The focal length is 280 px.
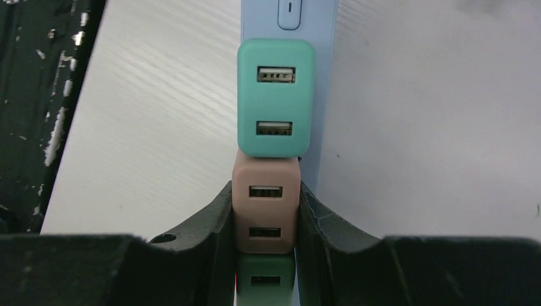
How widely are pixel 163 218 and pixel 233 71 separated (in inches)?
4.69

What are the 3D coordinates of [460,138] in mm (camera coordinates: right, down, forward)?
(120, -10, 171)

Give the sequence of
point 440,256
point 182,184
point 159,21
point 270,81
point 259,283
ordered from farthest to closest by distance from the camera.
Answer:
point 182,184 > point 159,21 > point 259,283 > point 270,81 > point 440,256

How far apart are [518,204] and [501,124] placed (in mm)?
57

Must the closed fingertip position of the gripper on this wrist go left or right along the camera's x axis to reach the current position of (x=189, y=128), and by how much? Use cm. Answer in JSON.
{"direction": "left", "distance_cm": 5.2}

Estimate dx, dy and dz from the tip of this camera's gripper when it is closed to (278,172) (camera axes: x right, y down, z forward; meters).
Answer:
(0.005, -0.010, -0.051)

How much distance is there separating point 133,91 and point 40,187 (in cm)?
10.8

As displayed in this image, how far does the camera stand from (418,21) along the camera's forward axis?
0.509ft

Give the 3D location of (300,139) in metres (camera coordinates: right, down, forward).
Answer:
(0.011, -0.005, 0.095)

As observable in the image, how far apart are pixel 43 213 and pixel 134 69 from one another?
13.9cm

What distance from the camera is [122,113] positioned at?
184 millimetres

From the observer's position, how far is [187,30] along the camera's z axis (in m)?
0.17

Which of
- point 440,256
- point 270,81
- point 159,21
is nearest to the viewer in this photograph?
point 440,256

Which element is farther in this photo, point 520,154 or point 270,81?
point 520,154

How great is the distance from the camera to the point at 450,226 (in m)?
0.19

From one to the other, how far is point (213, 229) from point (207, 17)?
0.439ft

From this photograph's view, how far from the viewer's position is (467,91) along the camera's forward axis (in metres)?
0.16

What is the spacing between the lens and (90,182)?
200mm

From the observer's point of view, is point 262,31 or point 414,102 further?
point 414,102

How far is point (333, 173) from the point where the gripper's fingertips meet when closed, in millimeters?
57

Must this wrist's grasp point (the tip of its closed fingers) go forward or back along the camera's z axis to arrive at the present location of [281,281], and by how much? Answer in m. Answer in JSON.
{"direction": "back", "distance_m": 0.034}

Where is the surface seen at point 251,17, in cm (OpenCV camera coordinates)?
(-0.8, -6.1, 12.2)

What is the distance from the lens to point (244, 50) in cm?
8.6

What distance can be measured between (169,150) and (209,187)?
3.8 cm

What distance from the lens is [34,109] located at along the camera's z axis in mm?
187

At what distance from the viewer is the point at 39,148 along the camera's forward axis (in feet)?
0.64

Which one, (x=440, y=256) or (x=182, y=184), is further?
(x=182, y=184)
